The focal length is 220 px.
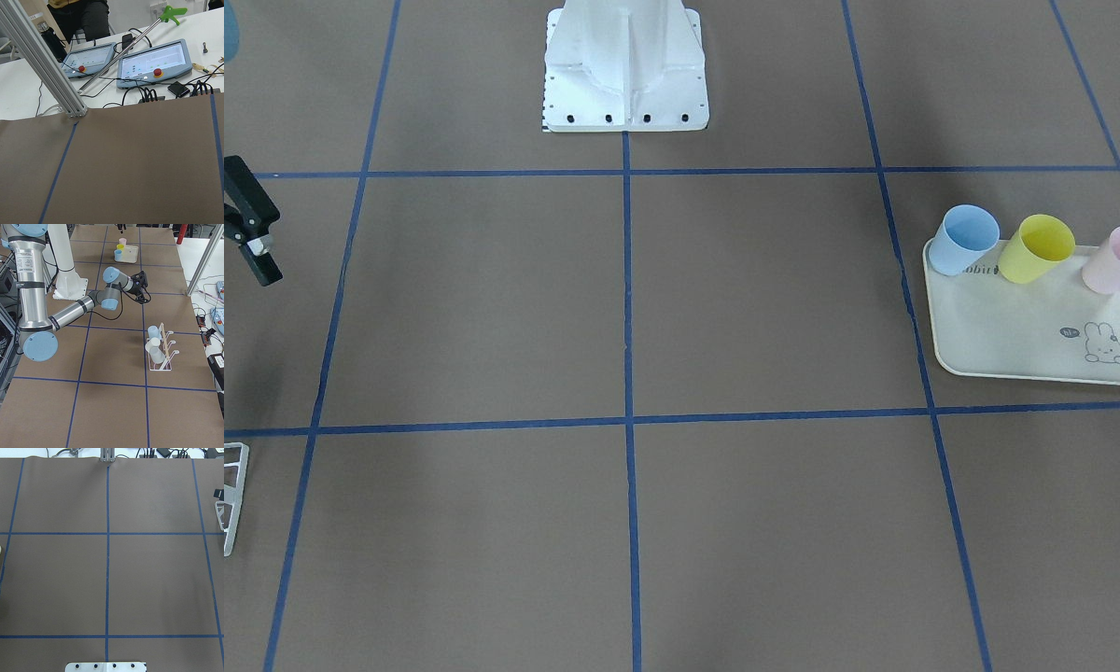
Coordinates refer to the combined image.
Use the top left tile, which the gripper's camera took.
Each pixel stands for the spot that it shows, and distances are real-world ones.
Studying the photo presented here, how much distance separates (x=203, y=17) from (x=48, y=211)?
1.032 metres

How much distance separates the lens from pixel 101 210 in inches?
18.82

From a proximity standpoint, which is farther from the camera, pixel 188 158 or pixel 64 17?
pixel 64 17

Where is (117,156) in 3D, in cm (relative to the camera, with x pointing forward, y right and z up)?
(55.8, 1.4, -11.0)

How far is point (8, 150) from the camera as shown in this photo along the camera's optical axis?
0.740 metres

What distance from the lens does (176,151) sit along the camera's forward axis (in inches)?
19.83

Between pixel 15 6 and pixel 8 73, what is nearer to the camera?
pixel 15 6

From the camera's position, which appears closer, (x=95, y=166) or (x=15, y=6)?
(x=15, y=6)

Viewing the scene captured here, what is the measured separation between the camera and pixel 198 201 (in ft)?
1.362

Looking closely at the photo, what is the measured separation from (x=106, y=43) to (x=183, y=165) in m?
0.842

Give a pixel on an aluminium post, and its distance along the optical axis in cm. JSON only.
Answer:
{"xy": [40, 58], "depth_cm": 56.0}

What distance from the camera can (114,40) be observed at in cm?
121.4

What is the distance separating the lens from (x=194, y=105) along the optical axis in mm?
573

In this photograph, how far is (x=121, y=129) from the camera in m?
0.613

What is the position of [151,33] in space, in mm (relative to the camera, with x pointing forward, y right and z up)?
(1119, 199, 397)

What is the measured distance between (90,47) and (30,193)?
2.694 ft

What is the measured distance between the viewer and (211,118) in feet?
1.724

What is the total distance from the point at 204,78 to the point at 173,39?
0.324 m
